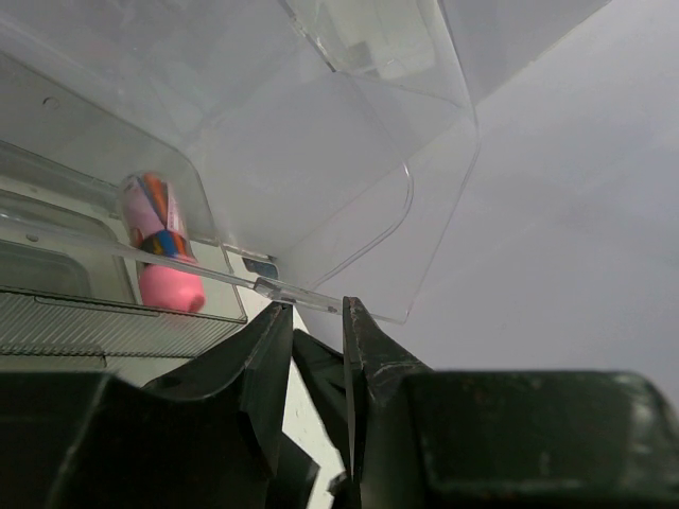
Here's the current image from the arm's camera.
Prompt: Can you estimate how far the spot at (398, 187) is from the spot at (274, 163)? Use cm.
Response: 27.3 cm

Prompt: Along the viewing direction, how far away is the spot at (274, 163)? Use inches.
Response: 24.9 in

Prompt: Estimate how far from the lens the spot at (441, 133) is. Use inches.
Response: 30.6 in

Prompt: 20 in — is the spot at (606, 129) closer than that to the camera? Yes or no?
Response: No

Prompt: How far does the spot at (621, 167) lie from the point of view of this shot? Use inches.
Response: 25.3 in

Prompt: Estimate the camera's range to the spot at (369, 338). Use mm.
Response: 101 mm

